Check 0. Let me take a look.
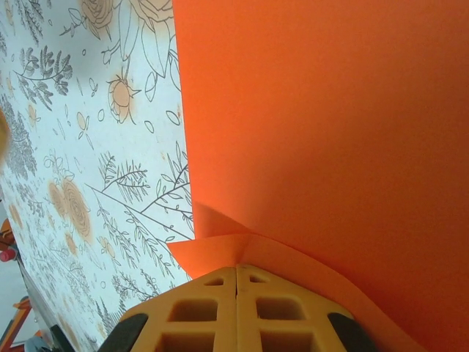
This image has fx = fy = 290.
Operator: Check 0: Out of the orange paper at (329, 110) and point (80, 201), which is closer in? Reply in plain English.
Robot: It looks like the orange paper at (329, 110) is nearer.
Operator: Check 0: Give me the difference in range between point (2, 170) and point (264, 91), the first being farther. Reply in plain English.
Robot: The gap is 30.6 cm.
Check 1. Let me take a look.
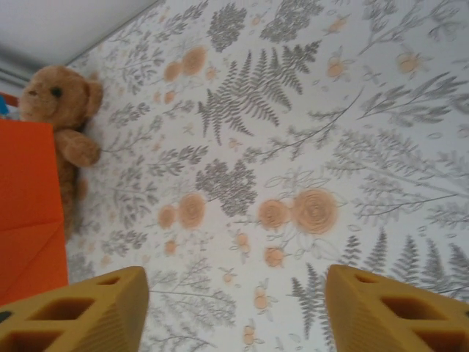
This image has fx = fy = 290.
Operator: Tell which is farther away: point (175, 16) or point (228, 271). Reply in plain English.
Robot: That would be point (175, 16).
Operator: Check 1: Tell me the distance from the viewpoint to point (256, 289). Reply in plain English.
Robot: Maybe 27.3 cm.
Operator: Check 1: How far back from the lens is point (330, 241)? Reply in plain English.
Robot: Maybe 24.0 cm.
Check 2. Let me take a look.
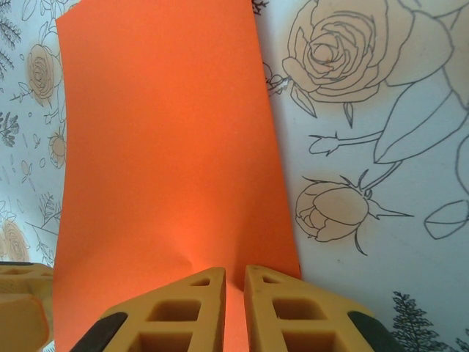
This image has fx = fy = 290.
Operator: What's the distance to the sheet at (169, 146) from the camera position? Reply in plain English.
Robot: Depth: 10.1 cm.
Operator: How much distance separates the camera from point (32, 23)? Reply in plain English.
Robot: 14.0 cm or so.
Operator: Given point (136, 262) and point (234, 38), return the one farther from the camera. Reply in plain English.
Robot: The more distant is point (136, 262).
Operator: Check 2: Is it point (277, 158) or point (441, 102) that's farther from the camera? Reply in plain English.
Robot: Point (277, 158) is more distant.
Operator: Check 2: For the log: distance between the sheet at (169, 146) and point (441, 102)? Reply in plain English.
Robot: Close to 7.8 cm.
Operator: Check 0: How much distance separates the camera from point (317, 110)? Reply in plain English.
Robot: I'd say 6.0 cm.
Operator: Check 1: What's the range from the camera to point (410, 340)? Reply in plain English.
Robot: I'd say 5.5 cm.
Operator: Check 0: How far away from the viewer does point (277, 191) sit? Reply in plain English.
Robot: The depth is 7.3 cm.
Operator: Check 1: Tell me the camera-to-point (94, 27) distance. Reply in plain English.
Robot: It's roughly 54.1 cm from the lens.
